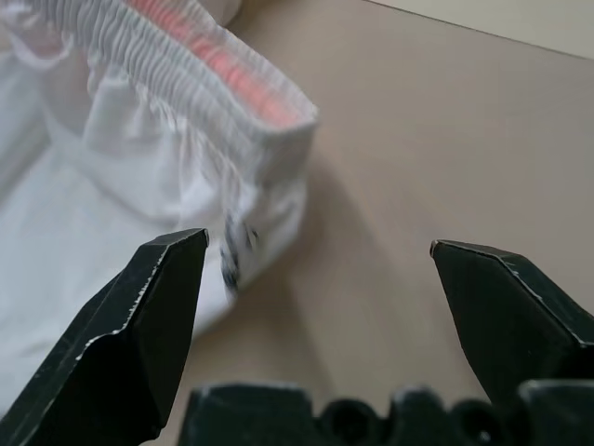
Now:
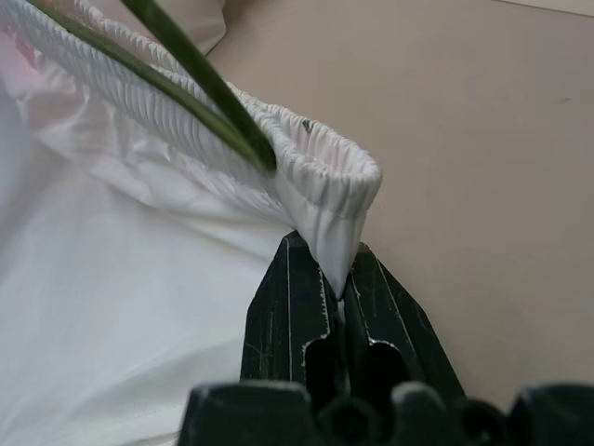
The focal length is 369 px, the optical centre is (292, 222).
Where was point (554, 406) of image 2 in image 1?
on the gripper
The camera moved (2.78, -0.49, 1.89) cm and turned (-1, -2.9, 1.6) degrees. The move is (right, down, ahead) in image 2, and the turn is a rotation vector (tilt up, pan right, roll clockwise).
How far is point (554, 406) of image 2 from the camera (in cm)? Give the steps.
In image 1: it moves with the camera, so can't triangulate
Depth by eye ≈ 4.6 cm
